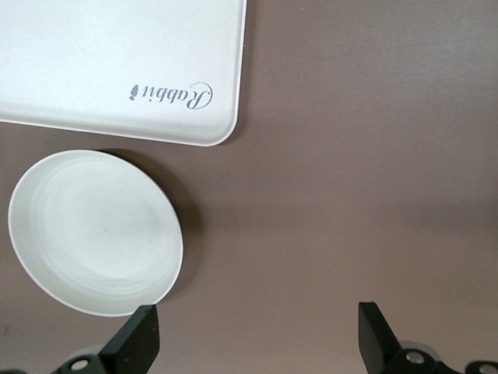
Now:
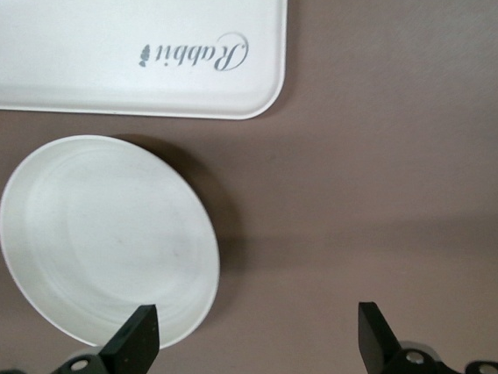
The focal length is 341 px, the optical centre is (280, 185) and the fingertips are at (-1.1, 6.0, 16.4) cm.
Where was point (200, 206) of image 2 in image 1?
[171, 208]
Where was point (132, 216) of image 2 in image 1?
[117, 211]
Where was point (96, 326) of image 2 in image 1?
[82, 295]
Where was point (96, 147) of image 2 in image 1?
[91, 158]
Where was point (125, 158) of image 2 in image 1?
[114, 167]
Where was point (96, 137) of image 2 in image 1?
[91, 151]
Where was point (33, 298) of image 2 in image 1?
[33, 273]
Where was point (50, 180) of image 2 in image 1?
[51, 181]
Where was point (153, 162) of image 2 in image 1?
[136, 173]
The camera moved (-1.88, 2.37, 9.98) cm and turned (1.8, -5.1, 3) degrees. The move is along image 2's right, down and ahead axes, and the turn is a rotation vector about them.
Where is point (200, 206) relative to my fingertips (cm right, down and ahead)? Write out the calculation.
In image 1: (171, 208)
Lens distortion: small
Corrected for the turn = (171, 208) rotated by (-1.8, 5.1, -3) degrees = (205, 223)
Parallax in y = 223 - 206 = 17 px
Pixels from centre = 223 - 185 = 38 px
Depth = (focal length * move down - pixels from centre * move ahead) / parallax = (341 * 2.37 - 38 * 9.98) / 17 = (808.17 - 379.24) / 17 = 428.93 / 17 = 25.2 cm
Right of the camera = (x - centre x) * depth / focal length = (200 - 280) * 25.2 / 341 = -5.9 cm
Down from the camera = (y - centre y) * depth / focal length = (206 - 185) * 25.2 / 341 = 1.6 cm
From the fingertips = (right, down, depth) - fingertips = (-5.9, 1.6, 25.2) - (-1.1, 6.0, 16.4) = (-4.8, -4.4, 8.8) cm
Between the fingers? no
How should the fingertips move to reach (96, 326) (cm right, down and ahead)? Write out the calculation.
In image 1: (82, 295)
Lens distortion: small
Corrected for the turn = (82, 295) rotated by (-1.8, 5.1, -3) degrees = (125, 311)
Parallax in x = 125 - 96 = 29 px
Pixels from centre = 125 - 280 = -155 px
Depth = (focal length * move right - pixels from centre * move ahead) / parallax = (341 * (-1.88) - (-155) * 9.98) / 29 = (-641.08 - (-1546.9)) / 29 = 905.82 / 29 = 31.2 cm
Right of the camera ≈ -17.0 cm
Down from the camera ≈ 13.1 cm
From the fingertips = (right, down, depth) - fingertips = (-17.0, 13.1, 31.2) - (-1.1, 6.0, 16.4) = (-15.9, 7.1, 14.8) cm
Between the fingers? no
